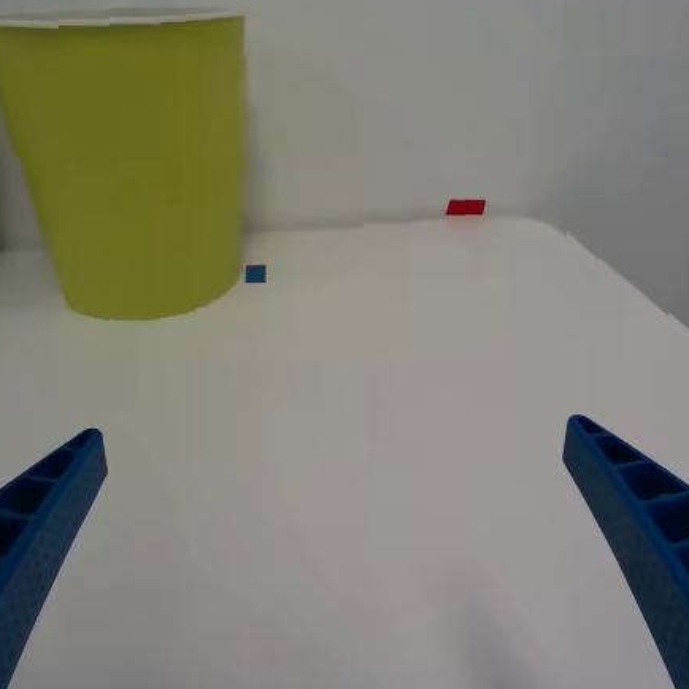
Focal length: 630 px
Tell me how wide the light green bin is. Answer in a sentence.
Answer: Width-wise, the light green bin comes in at 17.3 cm.
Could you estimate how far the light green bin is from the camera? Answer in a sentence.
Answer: The light green bin appears at a camera distance of 44.2 cm.
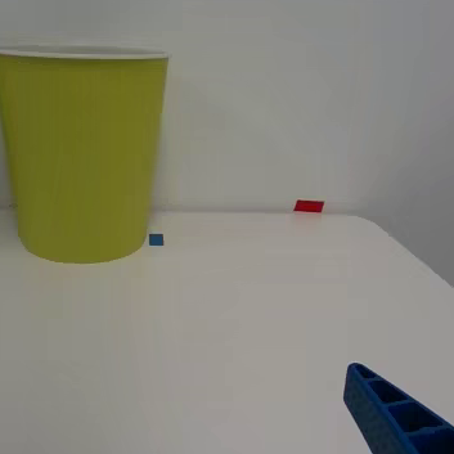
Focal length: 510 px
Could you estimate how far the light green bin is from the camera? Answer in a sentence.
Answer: The light green bin appears at a camera distance of 52.6 cm.
